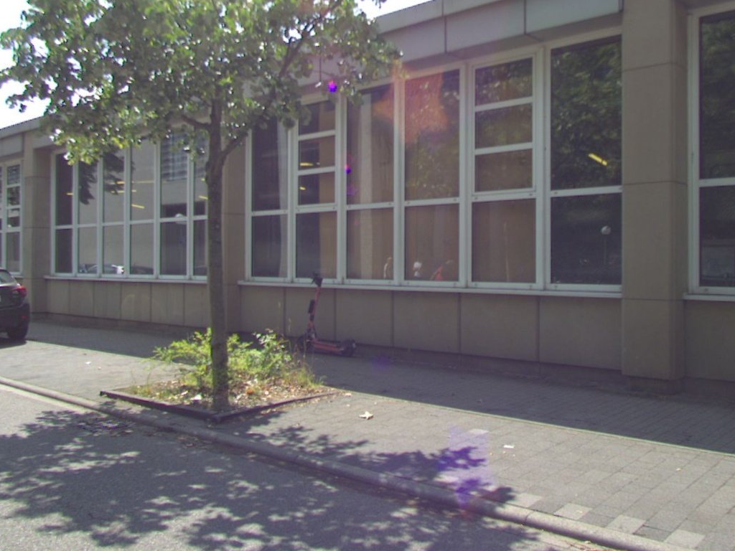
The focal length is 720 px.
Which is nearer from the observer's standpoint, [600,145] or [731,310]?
[731,310]

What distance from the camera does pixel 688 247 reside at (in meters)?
7.84

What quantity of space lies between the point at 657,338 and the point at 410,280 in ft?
12.6

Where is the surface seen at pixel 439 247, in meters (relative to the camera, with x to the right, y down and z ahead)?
(1.04, -0.39, 10.29)

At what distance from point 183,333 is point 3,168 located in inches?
377

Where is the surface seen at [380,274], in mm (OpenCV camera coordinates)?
(198, -14, 11012)

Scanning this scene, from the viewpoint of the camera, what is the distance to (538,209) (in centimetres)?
916

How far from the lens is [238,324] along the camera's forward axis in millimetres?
12790

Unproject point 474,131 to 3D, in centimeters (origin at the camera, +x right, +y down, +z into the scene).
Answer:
(147, -192, 977)

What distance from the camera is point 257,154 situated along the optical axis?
1336 centimetres

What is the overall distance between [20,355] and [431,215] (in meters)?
7.26

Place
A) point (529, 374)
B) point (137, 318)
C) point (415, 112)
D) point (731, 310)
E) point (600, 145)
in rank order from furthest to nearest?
point (137, 318)
point (600, 145)
point (415, 112)
point (529, 374)
point (731, 310)

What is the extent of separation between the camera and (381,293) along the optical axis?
414 inches

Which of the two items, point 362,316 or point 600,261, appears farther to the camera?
point 362,316

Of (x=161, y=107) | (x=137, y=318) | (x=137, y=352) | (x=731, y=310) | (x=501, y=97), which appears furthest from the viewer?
(x=137, y=318)

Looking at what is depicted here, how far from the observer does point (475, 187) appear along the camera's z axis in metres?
9.77

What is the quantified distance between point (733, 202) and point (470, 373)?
379 cm

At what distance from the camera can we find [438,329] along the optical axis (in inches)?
394

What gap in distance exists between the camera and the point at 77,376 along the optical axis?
1002 cm

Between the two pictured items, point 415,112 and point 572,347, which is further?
point 415,112

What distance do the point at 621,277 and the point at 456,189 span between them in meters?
2.50

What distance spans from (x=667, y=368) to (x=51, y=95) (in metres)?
7.35

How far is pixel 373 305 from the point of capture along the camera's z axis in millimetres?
10736
